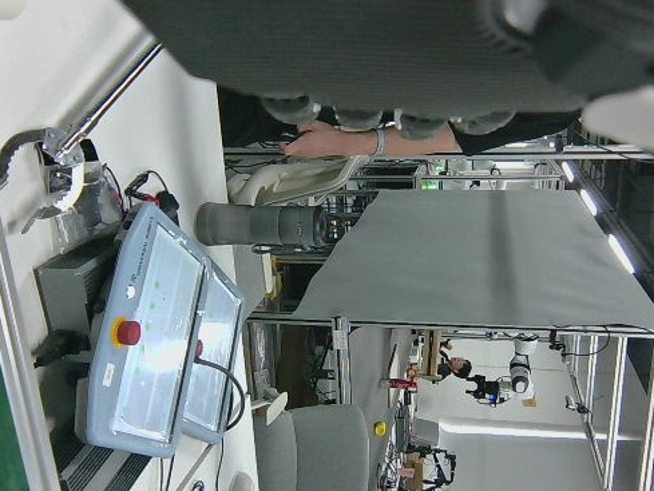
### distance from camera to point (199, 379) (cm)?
99.8 cm.

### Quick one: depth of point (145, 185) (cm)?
96.0 cm.

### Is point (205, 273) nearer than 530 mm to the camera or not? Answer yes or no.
No.

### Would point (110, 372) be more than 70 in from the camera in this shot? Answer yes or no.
No.

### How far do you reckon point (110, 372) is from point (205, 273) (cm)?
26.3 cm.

